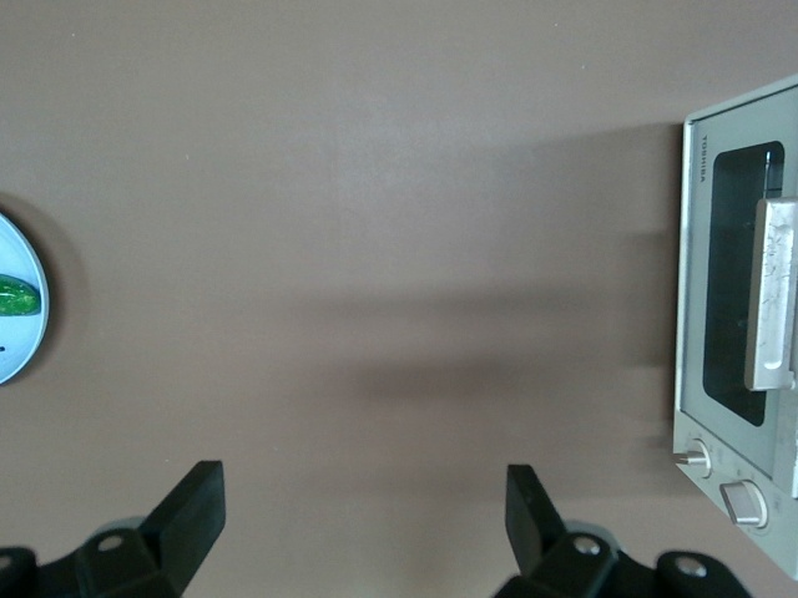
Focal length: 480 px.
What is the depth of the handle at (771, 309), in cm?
33.4
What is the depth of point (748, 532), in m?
0.401
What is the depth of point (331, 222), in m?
0.514
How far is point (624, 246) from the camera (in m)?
0.510
